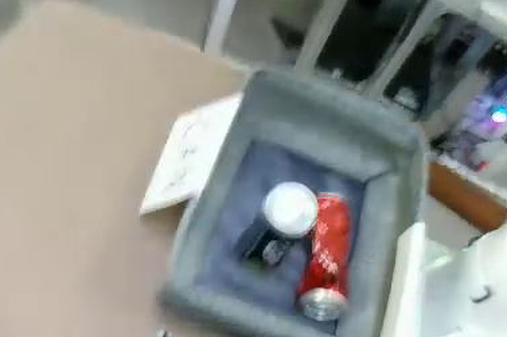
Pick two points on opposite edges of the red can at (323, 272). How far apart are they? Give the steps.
Real span ≈ 14.0 cm
Edges: (321, 320), (327, 194)
Apparent span = √((327 - 321)² + (320 - 194)²) = 126 px
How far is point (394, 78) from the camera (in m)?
1.739
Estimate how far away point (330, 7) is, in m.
1.470
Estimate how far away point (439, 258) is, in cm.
77.1
